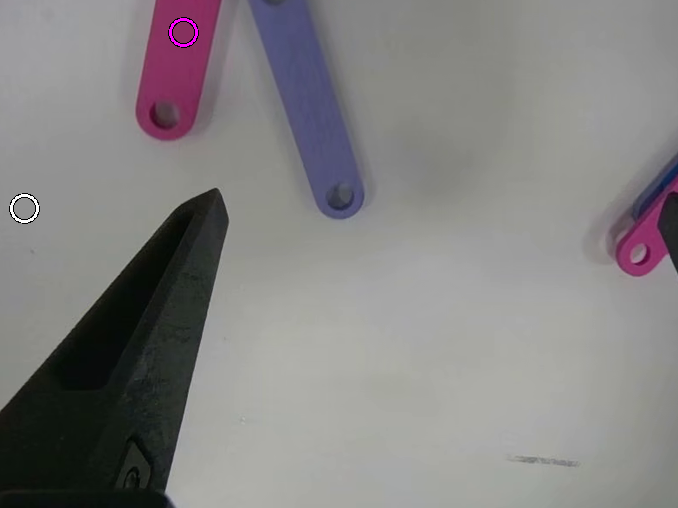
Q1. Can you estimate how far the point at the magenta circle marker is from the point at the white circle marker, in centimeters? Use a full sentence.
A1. The direct distance between the point at the white circle marker and the point at the magenta circle marker works out to 7.8 centimetres.

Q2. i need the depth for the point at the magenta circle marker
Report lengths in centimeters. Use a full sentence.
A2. In camera coordinates, the point at the magenta circle marker has a depth of 18.3 centimetres.

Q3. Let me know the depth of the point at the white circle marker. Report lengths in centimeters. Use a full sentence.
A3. The point at the white circle marker appears at a camera distance of 19.7 centimetres.

